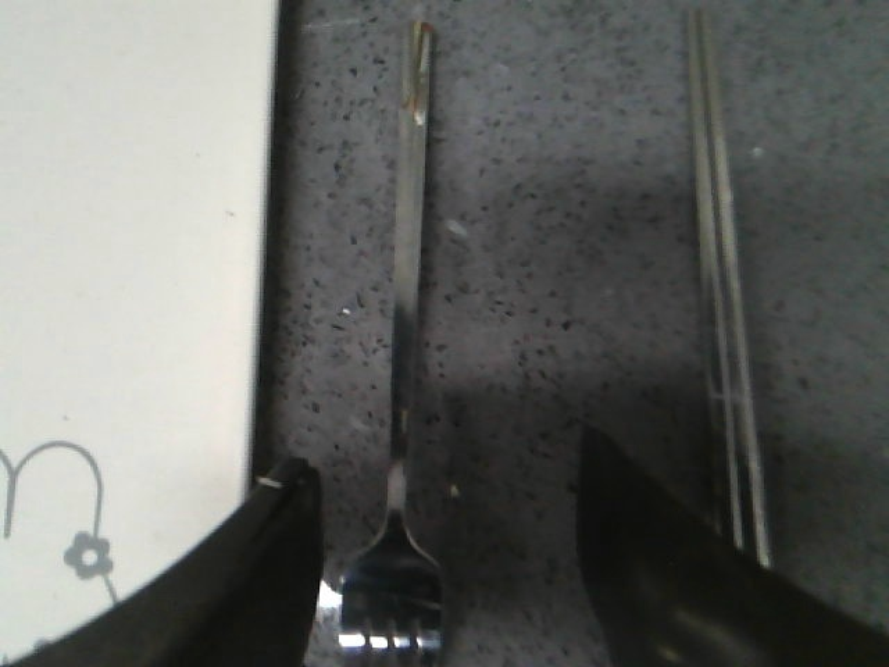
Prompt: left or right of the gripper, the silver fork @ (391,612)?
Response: left

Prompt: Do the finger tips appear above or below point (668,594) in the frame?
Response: above

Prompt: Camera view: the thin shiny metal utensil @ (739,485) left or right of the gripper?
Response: right

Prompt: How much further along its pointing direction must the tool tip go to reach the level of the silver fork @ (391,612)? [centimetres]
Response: 2.9 cm

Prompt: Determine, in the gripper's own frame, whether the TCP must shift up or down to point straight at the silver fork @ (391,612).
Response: down

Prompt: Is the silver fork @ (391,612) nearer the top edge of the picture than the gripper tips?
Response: no

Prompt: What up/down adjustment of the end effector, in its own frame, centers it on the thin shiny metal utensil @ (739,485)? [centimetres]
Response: down 3.1 cm

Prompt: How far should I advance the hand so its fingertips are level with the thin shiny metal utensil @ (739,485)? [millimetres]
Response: 53 mm

